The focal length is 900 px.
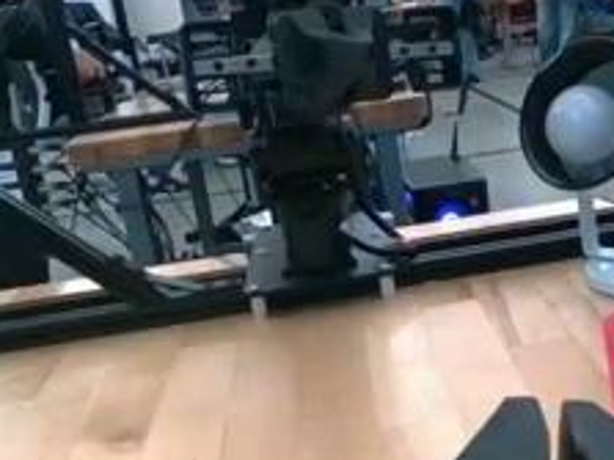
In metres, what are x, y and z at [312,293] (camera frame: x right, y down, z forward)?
(0.007, 0.052, 0.741)

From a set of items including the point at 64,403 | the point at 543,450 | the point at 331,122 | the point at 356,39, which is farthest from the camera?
the point at 331,122

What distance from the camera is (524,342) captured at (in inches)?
23.40

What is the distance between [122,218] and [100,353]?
1.439 meters

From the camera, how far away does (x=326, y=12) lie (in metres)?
0.595

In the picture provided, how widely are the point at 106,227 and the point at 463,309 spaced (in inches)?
62.43

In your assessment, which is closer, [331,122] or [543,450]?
[543,450]

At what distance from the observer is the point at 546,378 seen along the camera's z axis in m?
0.537

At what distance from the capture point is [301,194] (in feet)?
2.427

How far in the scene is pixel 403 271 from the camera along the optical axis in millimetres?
750

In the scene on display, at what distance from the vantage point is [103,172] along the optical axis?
200.6 centimetres

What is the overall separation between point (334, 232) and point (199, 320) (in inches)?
5.18

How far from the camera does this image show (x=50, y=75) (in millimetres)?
2180

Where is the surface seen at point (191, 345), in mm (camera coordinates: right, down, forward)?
(-85, 89, 707)

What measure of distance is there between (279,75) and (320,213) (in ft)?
0.581

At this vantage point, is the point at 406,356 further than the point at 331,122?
No

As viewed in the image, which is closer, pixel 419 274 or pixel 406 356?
pixel 406 356

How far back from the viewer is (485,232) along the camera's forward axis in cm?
79.5

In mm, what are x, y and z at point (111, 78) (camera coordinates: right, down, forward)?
(-445, -354, 2259)

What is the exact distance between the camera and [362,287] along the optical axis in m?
0.743

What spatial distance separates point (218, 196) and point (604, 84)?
9.923 feet

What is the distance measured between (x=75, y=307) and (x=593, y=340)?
17.39 inches

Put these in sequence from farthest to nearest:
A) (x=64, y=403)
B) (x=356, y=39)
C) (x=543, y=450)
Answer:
(x=64, y=403), (x=356, y=39), (x=543, y=450)
